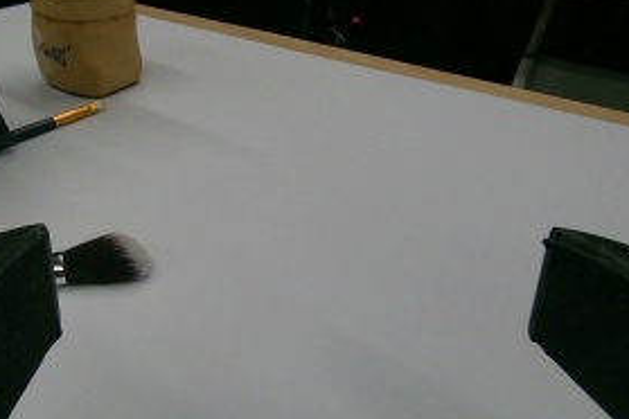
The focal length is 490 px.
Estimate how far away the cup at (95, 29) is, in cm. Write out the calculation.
Physical span ~ 7.7 cm
Opposite edges: (32, 36), (136, 26)
Span in pixels = sqrt((136 - 32)**2 + (36 - 26)**2) = 104 px
Distance = focal length * physical span / span in pixels = 490 * 7.7 / 104 = 36.3 cm
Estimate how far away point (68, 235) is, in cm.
24.1
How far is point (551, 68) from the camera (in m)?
1.430
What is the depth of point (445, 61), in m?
1.598
